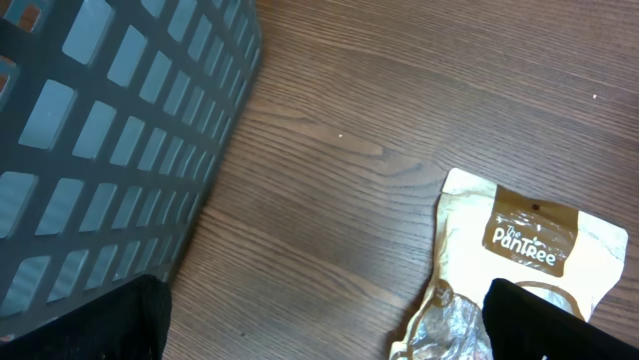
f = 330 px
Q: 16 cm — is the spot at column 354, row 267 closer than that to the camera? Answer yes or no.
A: No.
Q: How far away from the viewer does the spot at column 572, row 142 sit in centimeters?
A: 29.8 cm.
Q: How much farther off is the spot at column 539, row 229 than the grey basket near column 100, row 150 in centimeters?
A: 12.0 cm.
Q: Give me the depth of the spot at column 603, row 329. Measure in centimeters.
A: 27.7 cm.
